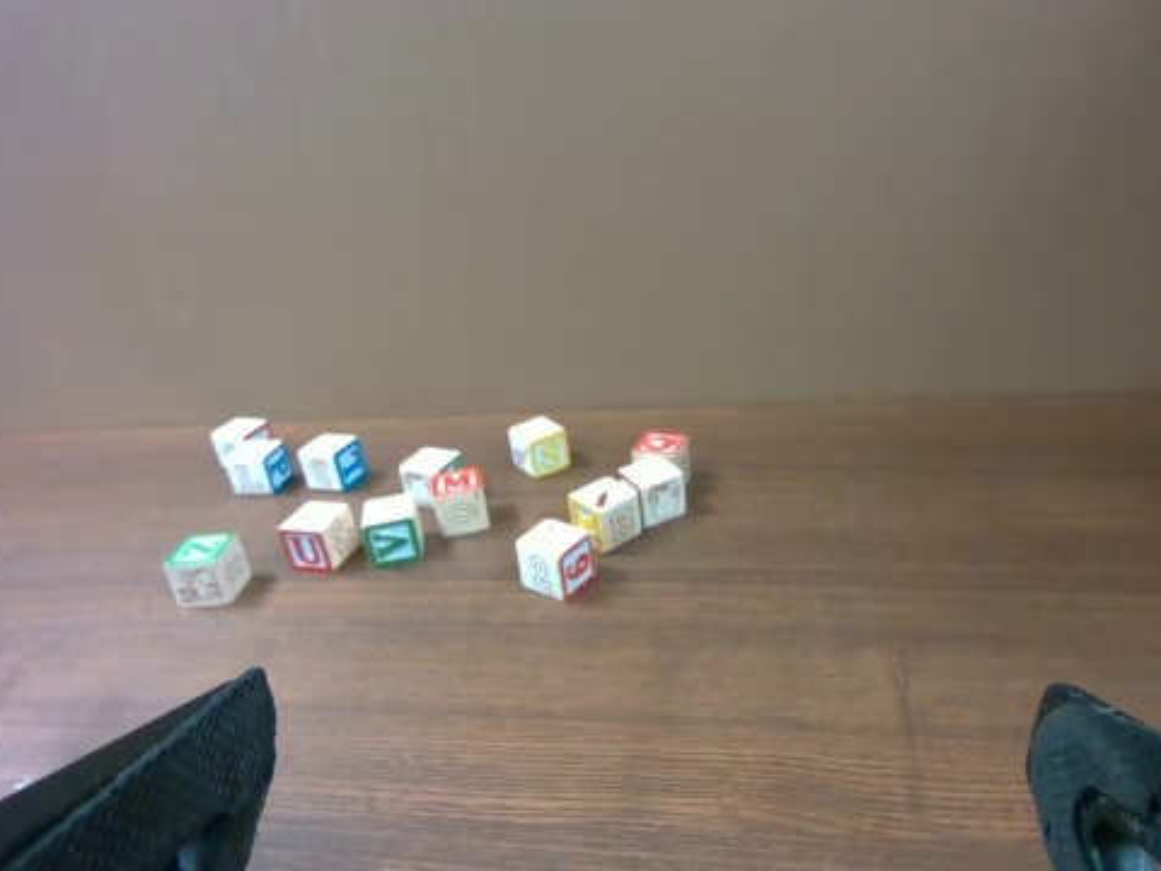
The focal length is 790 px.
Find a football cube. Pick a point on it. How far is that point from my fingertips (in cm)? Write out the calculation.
Where the fingertips would meet: at (650, 722), depth ≈ 9.5 cm
Football cube: at (603, 504), depth ≈ 44.9 cm
Forward = object depth - fingertip depth = 44.9 - 9.5 = 35.4 cm
Right of the fingertips ≈ -2.8 cm
Down from the fingertips ≈ 0.5 cm
Straight-line distance = sqrt(forward^2 + right^2 + down^2) = sqrt(35.4^2 + (-2.8)^2 + 0.5^2) = 35.5 cm
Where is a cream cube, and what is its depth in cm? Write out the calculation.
Pixel: (555, 548)
Opposite edges: (515, 546), (595, 573)
Apparent size = sqrt((595 - 515)^2 + (573 - 546)^2) = 84 px
Actual size ≈ 4.6 cm
Distance = focal length * actual size / apparent size = 790 * 4.6 / 84 = 43.3 cm
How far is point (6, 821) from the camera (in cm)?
6.0
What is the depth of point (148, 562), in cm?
49.0
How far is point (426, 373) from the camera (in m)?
0.655
